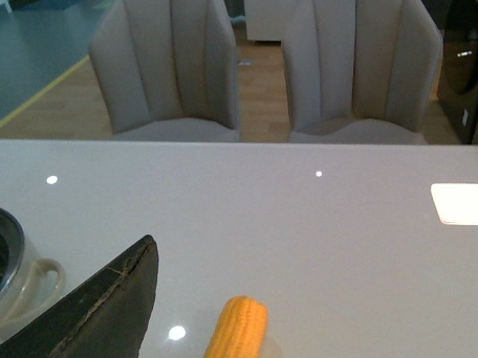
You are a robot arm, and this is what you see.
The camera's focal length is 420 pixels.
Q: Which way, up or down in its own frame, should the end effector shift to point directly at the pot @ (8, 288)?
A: Go down.
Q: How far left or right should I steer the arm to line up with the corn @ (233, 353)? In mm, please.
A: Something like 66 millimeters to the left.
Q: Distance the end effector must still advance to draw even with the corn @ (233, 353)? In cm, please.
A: Roughly 16.7 centimeters ahead of the tips.
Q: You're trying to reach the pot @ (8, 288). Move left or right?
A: Looks like left.
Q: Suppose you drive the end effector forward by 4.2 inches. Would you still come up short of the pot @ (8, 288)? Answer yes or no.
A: Yes
